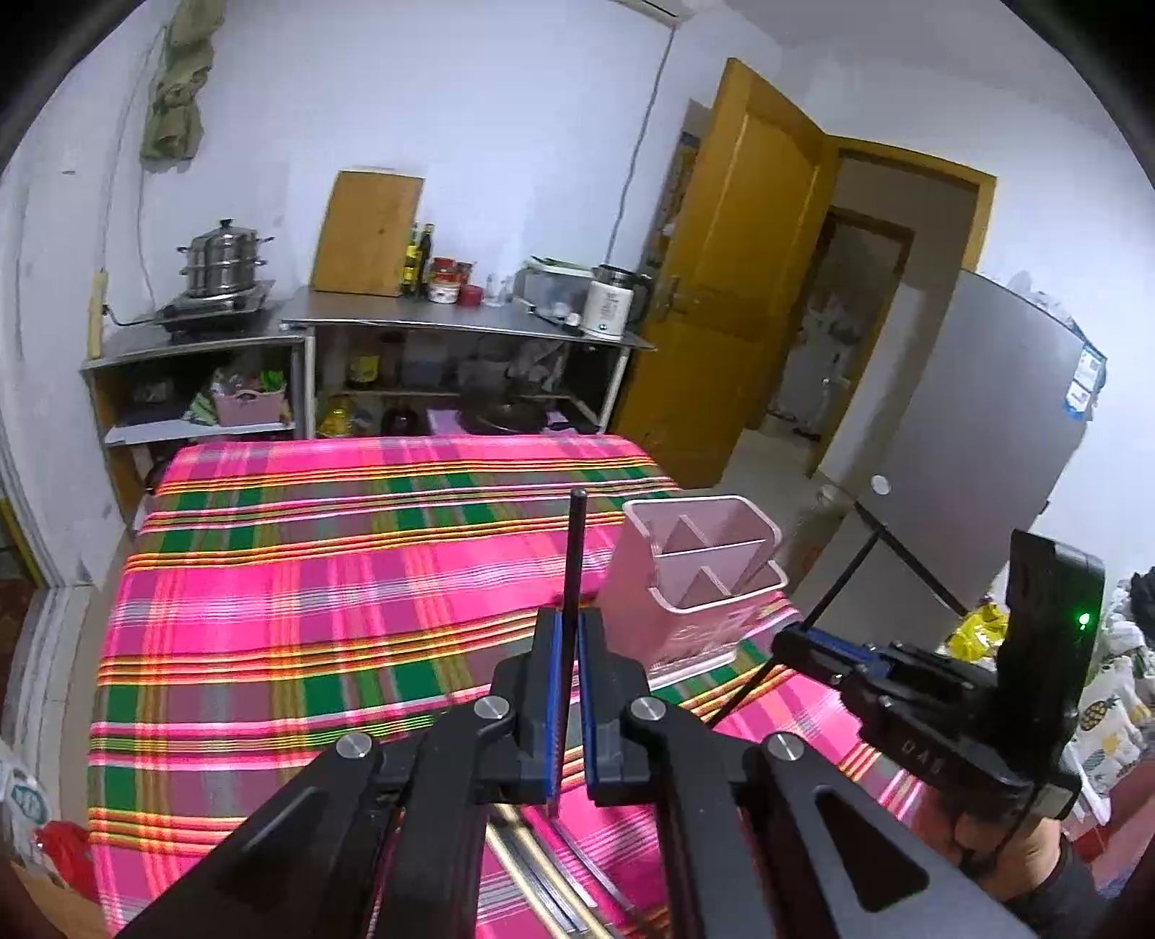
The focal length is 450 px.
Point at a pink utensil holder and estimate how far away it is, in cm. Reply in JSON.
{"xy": [691, 572], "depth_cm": 37.1}
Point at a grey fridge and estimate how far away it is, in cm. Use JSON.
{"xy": [928, 497], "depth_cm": 89.3}
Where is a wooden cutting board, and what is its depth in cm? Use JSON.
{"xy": [370, 213], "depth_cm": 113.2}
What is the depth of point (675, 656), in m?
0.358
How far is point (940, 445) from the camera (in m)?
0.850
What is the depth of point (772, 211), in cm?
139.4
